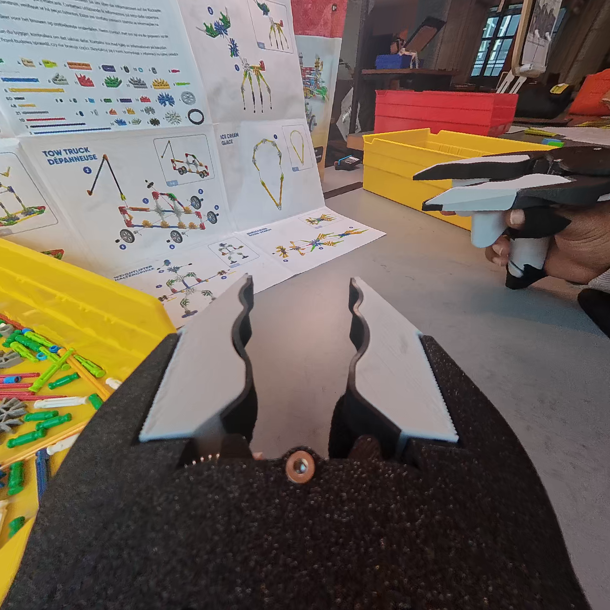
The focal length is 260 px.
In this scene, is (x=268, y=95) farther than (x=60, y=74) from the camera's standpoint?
Yes

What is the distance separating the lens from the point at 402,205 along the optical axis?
51.1cm

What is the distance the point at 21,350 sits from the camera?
0.710ft

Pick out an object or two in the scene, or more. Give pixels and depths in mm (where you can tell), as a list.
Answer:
- bare grey table [429,330]
- red bin [445,109]: 576 mm
- yellow bin [99,316]: 160 mm

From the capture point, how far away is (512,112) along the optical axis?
0.63m

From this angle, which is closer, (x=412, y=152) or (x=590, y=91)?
(x=412, y=152)

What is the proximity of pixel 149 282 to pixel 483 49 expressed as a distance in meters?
6.80

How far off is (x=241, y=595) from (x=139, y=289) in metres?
0.32

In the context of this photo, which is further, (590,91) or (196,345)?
(590,91)

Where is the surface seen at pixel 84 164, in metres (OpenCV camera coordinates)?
(-0.227, -0.145, 0.263)

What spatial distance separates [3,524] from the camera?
138 mm

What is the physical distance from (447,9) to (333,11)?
565.4 cm

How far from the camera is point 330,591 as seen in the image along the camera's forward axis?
38 mm

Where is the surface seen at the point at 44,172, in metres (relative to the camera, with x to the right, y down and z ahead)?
(-0.251, -0.128, 0.248)

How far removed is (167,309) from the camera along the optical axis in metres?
0.27

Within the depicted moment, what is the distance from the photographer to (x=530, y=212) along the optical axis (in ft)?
0.69

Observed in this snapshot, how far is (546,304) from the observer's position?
28.5 centimetres

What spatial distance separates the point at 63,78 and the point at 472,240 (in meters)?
0.41
